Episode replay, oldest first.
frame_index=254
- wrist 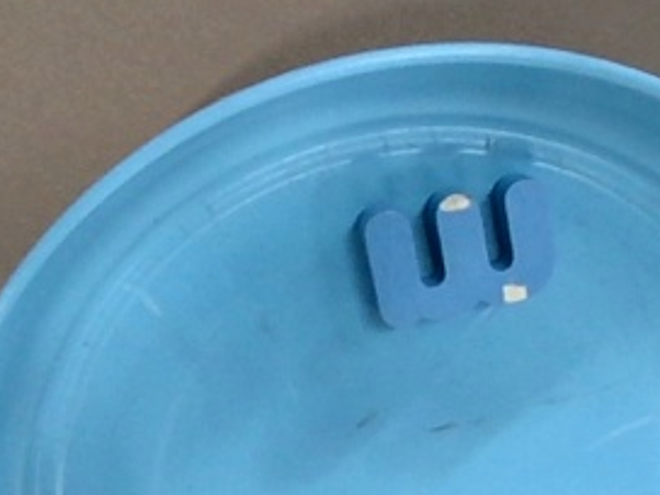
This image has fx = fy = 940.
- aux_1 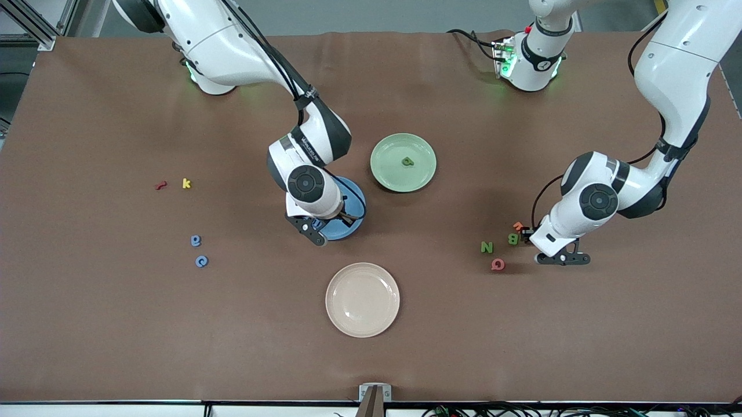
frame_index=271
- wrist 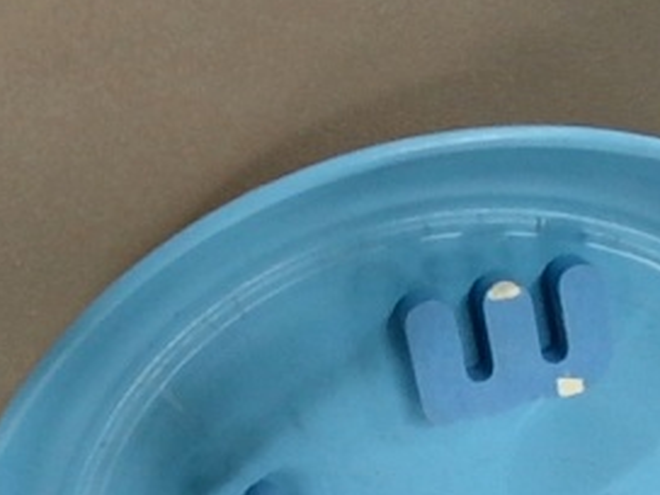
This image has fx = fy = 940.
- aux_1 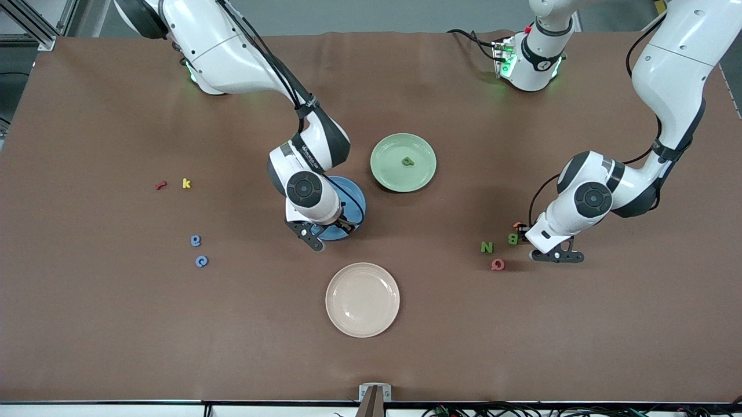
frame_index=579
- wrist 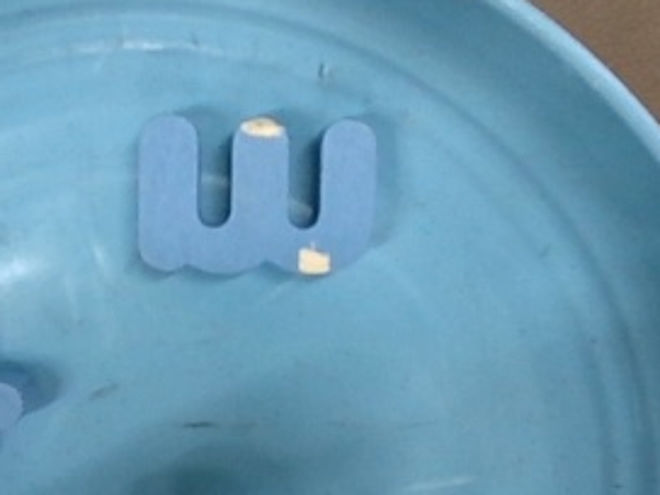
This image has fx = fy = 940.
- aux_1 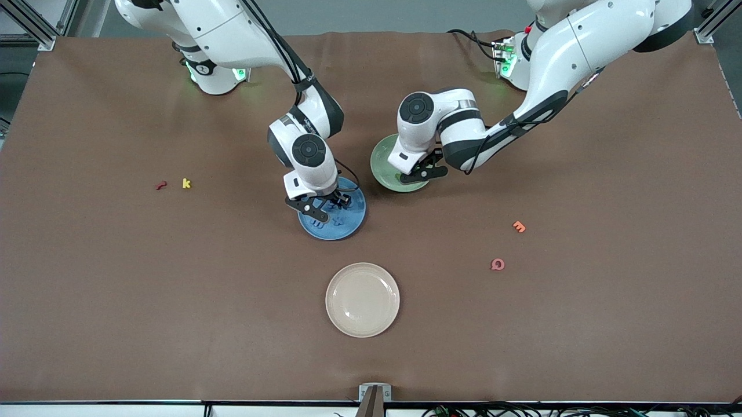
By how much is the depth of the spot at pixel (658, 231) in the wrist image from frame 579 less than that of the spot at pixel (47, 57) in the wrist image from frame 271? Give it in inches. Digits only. 0.8
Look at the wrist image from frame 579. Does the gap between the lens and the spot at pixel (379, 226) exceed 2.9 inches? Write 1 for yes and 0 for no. 1
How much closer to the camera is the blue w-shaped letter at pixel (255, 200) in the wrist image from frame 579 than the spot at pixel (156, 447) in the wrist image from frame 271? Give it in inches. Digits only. 1.1
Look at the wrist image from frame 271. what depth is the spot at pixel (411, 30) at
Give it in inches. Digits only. 6.5
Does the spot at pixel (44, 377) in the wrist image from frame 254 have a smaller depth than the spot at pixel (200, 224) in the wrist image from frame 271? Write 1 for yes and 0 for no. 0
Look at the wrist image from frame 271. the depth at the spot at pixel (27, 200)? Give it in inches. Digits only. 6.6
